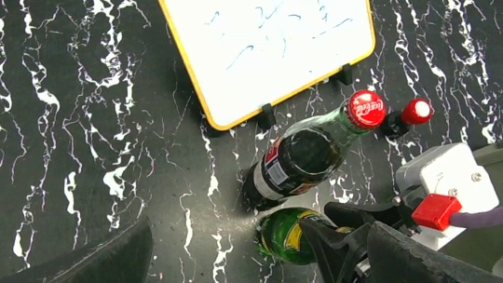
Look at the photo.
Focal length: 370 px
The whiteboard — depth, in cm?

about 46.6 cm

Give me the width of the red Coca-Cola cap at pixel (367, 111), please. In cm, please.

about 2.6 cm

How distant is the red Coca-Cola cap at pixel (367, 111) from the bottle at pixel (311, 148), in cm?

about 7.8 cm

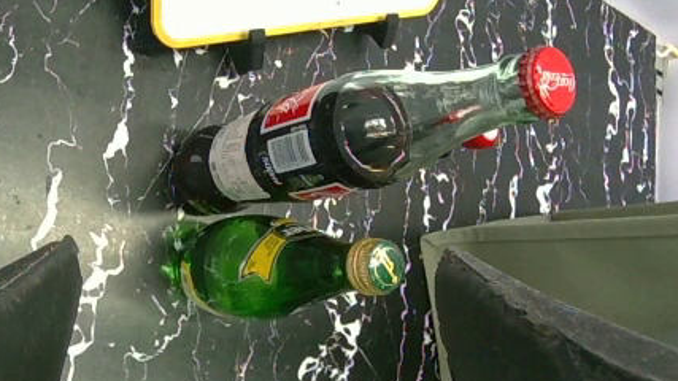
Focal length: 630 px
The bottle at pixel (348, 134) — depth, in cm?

about 29.3 cm

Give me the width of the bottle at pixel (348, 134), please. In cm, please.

about 5.5 cm

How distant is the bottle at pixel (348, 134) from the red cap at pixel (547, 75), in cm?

about 9.4 cm

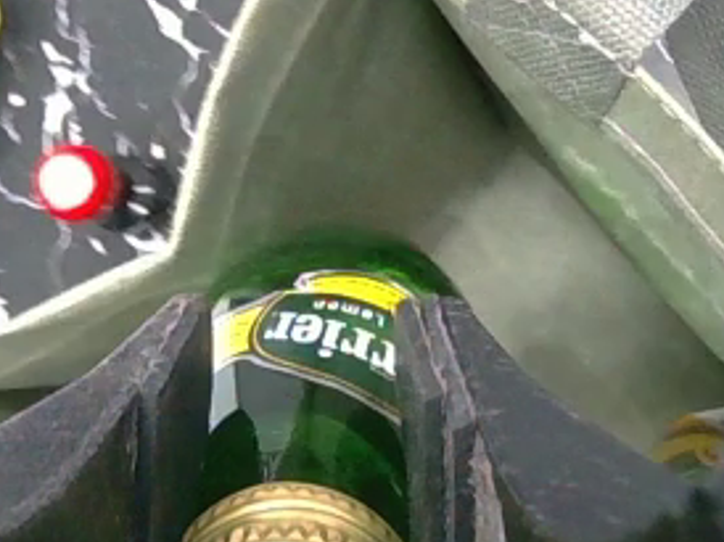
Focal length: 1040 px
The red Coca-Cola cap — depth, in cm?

about 47.0 cm

